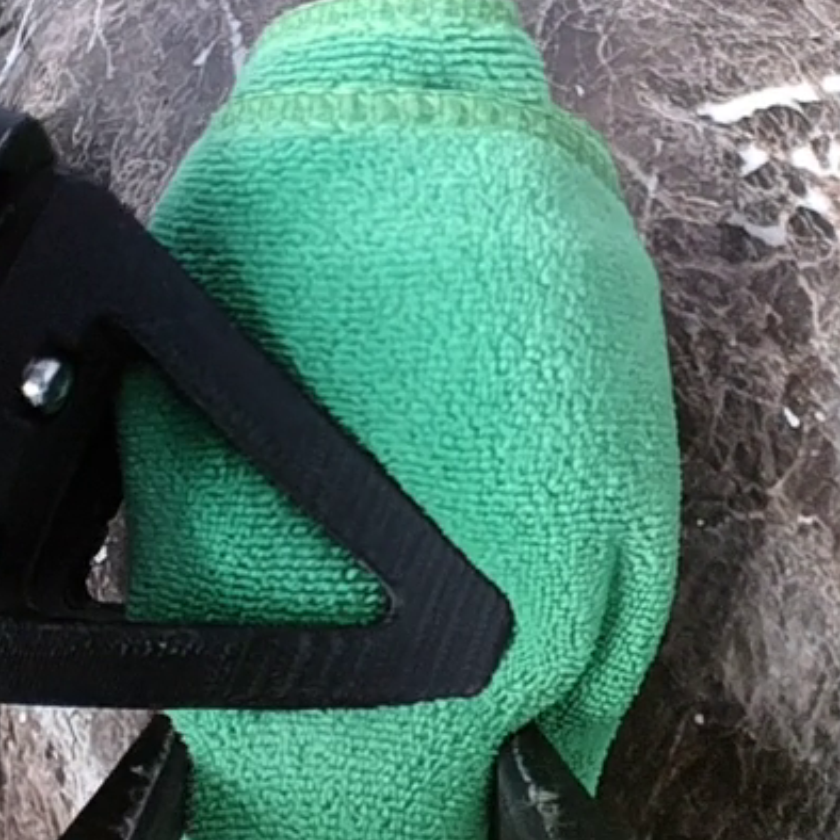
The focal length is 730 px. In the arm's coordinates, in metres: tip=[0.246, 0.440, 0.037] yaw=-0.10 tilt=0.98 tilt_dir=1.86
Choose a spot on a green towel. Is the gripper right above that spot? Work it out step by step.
Green towel: at (391, 207)
Going straight down, the gripper lands at: (338, 741)
Offset right in the picture ≈ 0.027 m
Offset up in the picture ≈ 0.055 m
Picture right, in the arm's axes = (cos(yaw), sin(yaw)) = (cos(-0.10), sin(-0.10)) = (0.995, -0.100)
Picture up, in the arm's axes = (-sin(yaw), cos(yaw)) = (0.100, 0.995)
Move = offset right × picture right + offset up × picture up = 0.027 × (0.995, -0.100) + 0.055 × (0.100, 0.995) = (0.032, 0.052) m
New position = tip + move = (0.246, 0.440) + (0.032, 0.052) = (0.278, 0.492) m
Distance to move = √(0.032² + 0.052²) = 0.061 m
Lined up (within 0.02 m)? 0.061 ≥ 0.02, so no
